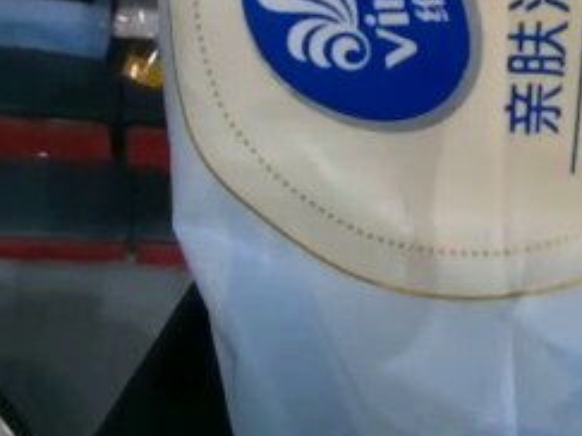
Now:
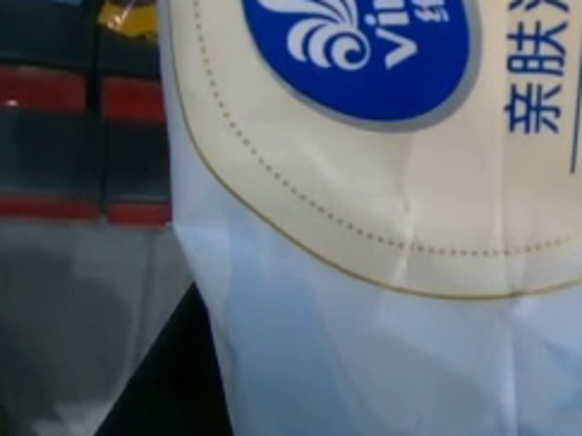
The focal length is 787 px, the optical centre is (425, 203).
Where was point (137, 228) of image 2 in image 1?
[166, 268]
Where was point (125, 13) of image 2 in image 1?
[148, 63]
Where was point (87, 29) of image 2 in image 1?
[112, 82]
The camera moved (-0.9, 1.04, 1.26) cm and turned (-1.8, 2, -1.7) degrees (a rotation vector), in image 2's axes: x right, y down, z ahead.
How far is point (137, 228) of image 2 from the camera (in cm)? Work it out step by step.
Match in image 1: (166, 268)
Lens distortion: small
With the camera's turn undone = (166, 268) rotated by (1.8, -2, 1.7) degrees = (134, 236)
Disparity in y = 236 - 228 = 8 px, too small to triangulate
Estimated depth ≈ 112.9 cm
